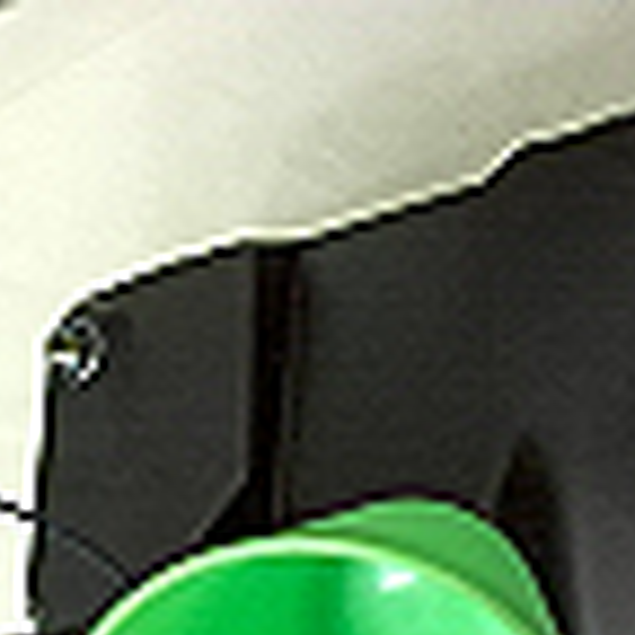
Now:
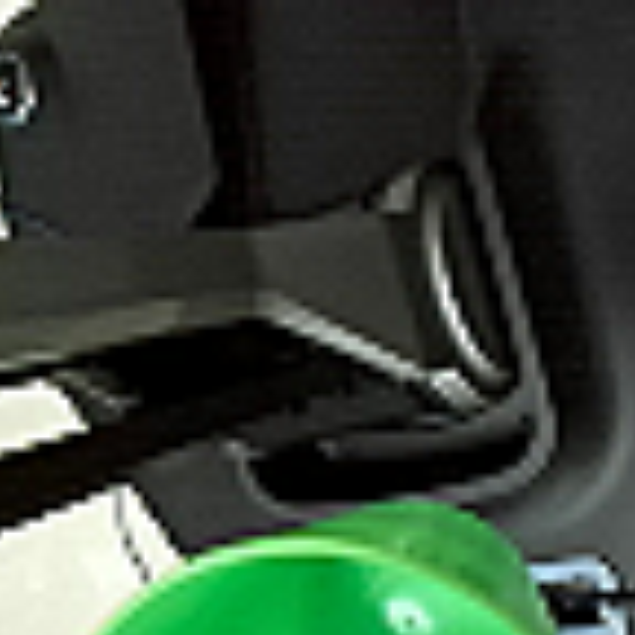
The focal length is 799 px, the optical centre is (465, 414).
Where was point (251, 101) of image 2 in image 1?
[294, 410]
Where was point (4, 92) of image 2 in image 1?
[75, 352]
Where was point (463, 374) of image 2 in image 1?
out of view
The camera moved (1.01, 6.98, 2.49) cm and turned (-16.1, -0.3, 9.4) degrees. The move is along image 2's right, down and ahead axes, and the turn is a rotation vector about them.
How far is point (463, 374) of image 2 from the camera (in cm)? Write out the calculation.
In image 1: out of view, so can't triangulate
Depth by eye ≈ 37.0 cm
